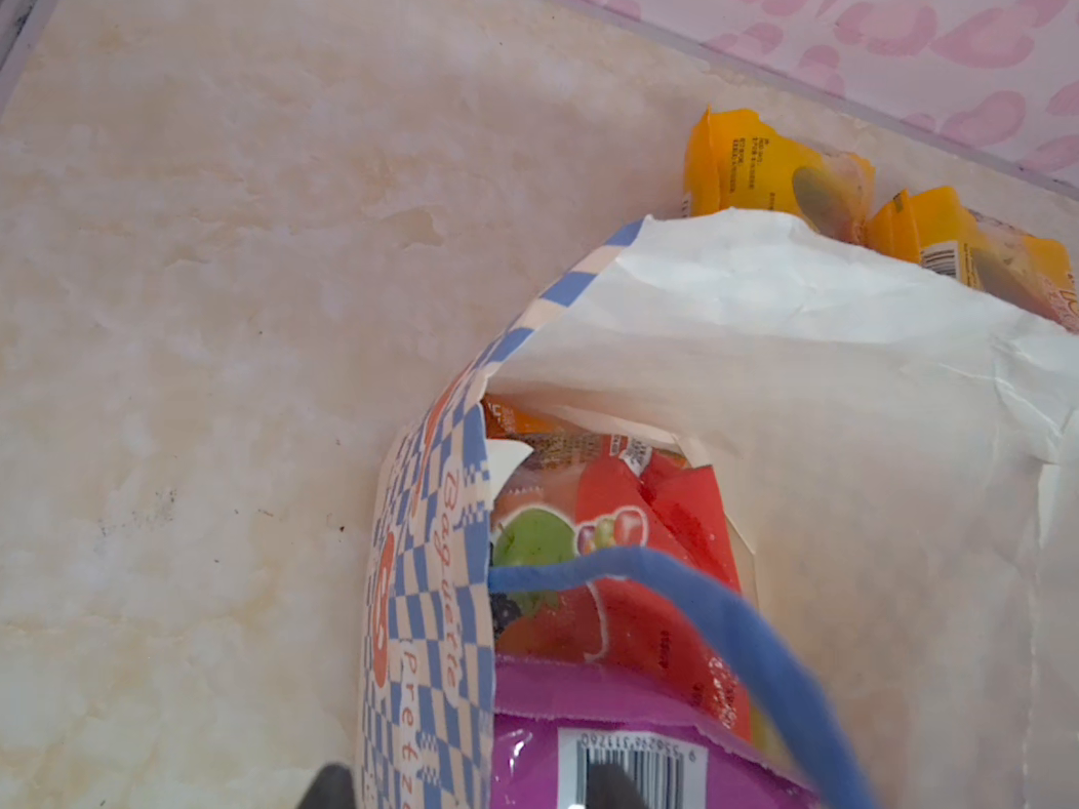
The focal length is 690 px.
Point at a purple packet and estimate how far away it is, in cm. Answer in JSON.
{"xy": [577, 716], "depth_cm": 20.7}
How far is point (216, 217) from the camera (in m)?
0.440
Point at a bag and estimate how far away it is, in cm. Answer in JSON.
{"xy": [960, 477], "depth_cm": 28.4}
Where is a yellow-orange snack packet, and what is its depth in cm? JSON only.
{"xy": [926, 229], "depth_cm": 46.1}
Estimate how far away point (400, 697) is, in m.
0.209
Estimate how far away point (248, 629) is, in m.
0.378
